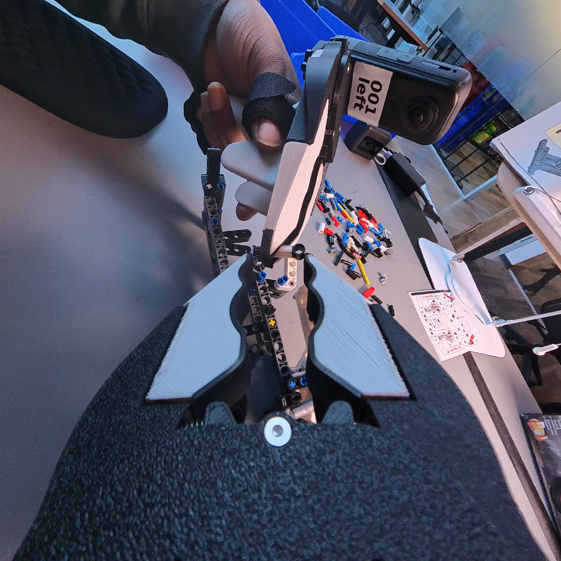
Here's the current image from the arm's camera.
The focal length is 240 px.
Estimate the camera's range to the black holed beam near <268, 318>.
Answer: Around 15.7 cm.
Now find how far the spot at pixel <103, 429> is from the black holed beam near <268, 318>.
Answer: Around 10.7 cm.
The smooth grey table near <91, 273> is less than 8 cm from camera, true? Yes or no?
Answer: No.
How far away from the viewer does the spot at pixel <274, 65> sit?
Answer: Around 15.0 cm.
Need depth of the spot at pixel <452, 214> from the camera.
Answer: Around 291.2 cm.
Checking: how far is the spot at pixel <53, 444> from my camera right now?
Answer: Around 13.1 cm.
